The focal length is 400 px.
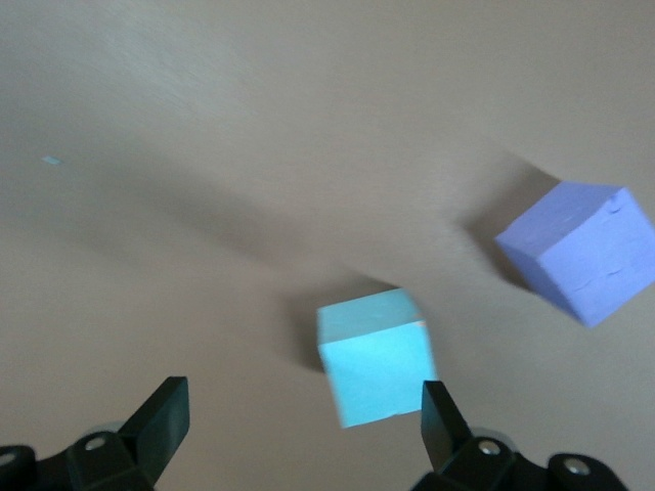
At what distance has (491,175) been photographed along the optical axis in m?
0.272

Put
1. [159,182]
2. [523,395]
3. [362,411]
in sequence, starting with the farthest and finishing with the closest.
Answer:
[523,395] → [159,182] → [362,411]

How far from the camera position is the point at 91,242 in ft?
0.879

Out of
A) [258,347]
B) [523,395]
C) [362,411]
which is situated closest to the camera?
[362,411]

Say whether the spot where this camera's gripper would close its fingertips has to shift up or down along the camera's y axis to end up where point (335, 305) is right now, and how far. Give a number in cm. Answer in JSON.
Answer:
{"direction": "up", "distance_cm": 2.3}

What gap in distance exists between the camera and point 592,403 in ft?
1.041

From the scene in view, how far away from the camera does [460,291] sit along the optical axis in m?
0.290

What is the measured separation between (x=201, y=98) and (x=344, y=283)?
0.509 feet

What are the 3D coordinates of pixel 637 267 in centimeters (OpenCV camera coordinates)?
(17.5, 1.0, 22.5)

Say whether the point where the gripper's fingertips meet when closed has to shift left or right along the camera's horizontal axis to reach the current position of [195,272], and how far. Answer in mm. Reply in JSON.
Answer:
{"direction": "left", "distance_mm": 84}

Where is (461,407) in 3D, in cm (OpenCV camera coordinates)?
(10.3, 12.5, 31.2)

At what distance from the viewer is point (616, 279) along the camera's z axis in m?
0.227

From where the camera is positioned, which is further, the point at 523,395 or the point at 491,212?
the point at 523,395

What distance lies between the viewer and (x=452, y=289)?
0.289m

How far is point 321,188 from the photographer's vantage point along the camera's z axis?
0.879 ft

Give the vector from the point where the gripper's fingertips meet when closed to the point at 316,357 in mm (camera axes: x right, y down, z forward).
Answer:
(0, 18, 131)

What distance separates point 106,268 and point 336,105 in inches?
7.52

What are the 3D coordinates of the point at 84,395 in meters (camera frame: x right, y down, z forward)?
(-0.184, 0.108, 0.293)

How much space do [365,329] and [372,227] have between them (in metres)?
0.077

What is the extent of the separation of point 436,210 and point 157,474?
221 millimetres

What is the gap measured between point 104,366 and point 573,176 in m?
0.362

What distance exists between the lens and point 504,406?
0.314 m

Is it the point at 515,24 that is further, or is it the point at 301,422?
the point at 301,422

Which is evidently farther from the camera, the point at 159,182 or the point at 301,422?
the point at 301,422

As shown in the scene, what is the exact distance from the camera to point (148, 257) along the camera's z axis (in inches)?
10.71

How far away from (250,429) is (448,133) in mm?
262

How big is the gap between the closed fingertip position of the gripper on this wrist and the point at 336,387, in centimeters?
7.2
